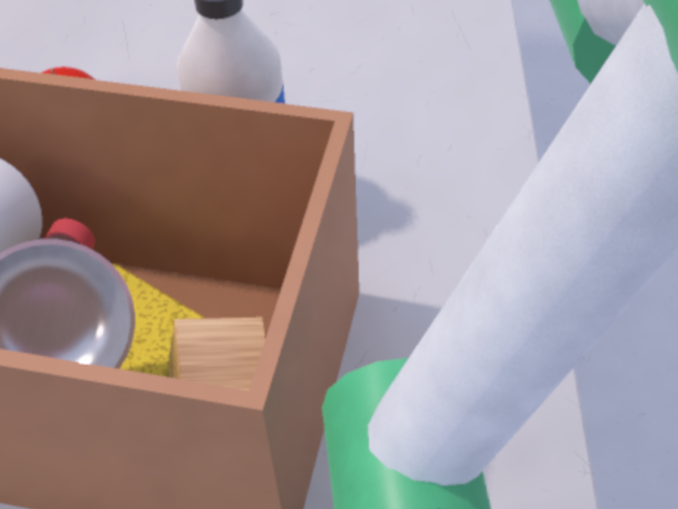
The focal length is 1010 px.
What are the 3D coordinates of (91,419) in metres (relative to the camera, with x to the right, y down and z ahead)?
(-0.123, 0.082, 0.501)

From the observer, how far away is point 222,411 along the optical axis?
1.524 feet

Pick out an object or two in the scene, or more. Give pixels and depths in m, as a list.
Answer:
- bowl (50, 305): 0.587 m

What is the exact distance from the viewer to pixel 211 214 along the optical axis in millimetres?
664

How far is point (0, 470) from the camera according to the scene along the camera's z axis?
22.67 inches

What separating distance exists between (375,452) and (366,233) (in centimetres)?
34.4

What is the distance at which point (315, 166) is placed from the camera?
60.8cm

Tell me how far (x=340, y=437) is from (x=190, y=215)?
0.904ft

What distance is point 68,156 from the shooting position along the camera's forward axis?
0.651 metres

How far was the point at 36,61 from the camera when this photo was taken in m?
0.883

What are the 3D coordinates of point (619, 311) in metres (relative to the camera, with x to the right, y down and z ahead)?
(0.092, 0.019, 0.330)

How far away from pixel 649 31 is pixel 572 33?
0.726 ft

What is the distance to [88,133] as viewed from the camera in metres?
0.629

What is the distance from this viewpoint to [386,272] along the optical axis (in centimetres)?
72.1
